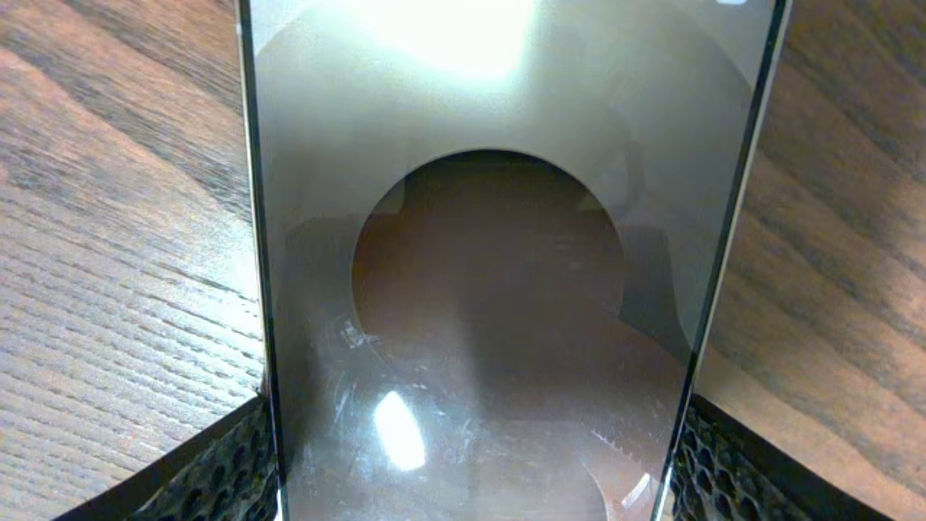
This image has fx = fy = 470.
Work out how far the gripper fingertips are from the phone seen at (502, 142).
around 6 cm
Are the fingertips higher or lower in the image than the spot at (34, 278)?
lower
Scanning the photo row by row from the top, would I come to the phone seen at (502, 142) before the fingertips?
yes
